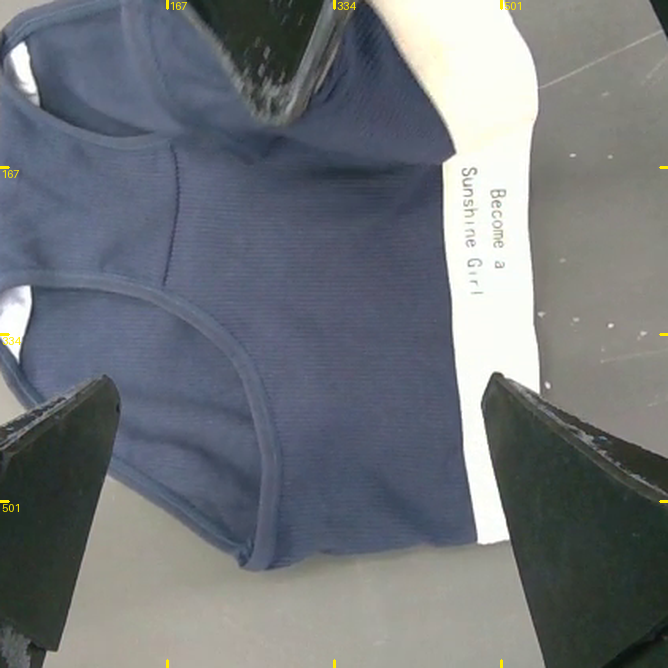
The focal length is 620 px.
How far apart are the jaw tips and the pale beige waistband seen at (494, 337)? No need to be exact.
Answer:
143 mm in a straight line.
